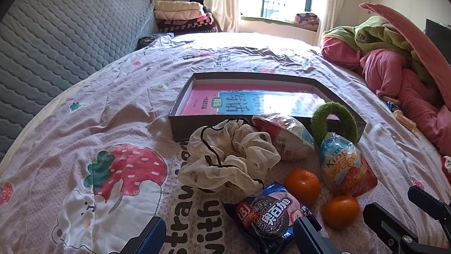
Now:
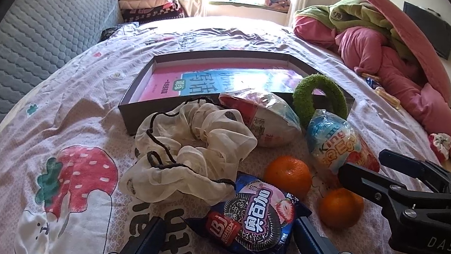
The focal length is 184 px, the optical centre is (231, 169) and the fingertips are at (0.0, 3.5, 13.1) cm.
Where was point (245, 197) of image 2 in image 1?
[271, 200]
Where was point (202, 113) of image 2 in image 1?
[240, 131]
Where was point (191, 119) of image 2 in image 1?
[232, 135]
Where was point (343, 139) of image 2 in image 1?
[345, 157]
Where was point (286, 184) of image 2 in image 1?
[300, 191]
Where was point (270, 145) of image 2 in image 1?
[289, 159]
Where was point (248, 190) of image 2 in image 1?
[275, 195]
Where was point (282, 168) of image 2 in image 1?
[298, 179]
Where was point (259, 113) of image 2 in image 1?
[281, 133]
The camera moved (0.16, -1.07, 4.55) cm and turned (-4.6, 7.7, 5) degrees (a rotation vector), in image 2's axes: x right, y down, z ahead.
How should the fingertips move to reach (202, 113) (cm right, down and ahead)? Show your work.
Match in image 1: (240, 131)
Lens distortion: small
Corrected for the turn = (240, 131) rotated by (4.6, -7.7, -5) degrees = (211, 116)
Shift in x = 211 - 202 = 9 px, too small to triangulate
Depth ≈ 12.7 cm
Right of the camera ≈ -2.1 cm
Down from the camera ≈ -4.0 cm
Offset = (right, down, depth) - fingertips = (-2.1, -4.0, 12.7) - (0.0, 3.5, 13.1) = (-2.1, -7.5, -0.4) cm
If I closed now, would that point be between the fingertips? no
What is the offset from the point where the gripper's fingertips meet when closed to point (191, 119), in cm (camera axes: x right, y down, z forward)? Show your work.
Match in image 1: (232, 135)
Lens distortion: too large to triangulate
Depth ≈ 12.7 cm
Right of the camera ≈ -2.9 cm
Down from the camera ≈ -3.6 cm
Offset = (right, down, depth) - fingertips = (-2.9, -3.6, 12.7) - (0.0, 3.5, 13.1) = (-2.9, -7.1, -0.4) cm
If I closed now, would that point be between the fingertips? no
